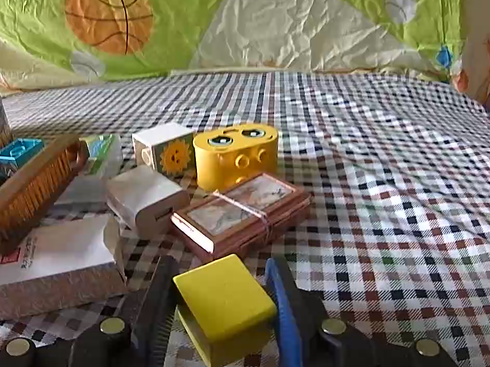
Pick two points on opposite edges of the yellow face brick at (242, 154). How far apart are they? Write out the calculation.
Physical size: about 5.7 cm
Edge pixels: (196, 164), (277, 147)
Size in pixels = sqrt((277 - 196)^2 + (164 - 147)^2) = 83 px
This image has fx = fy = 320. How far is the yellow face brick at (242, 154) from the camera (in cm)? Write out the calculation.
Distance from the camera = focal length * physical size / size in pixels = 320 * 5.7 / 83 = 22.0 cm
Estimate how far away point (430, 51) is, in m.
0.433
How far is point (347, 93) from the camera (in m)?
0.400
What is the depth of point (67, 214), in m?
0.203
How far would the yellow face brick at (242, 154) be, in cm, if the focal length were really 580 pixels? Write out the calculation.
Distance from the camera = focal length * physical size / size in pixels = 580 * 5.7 / 83 = 39.8 cm
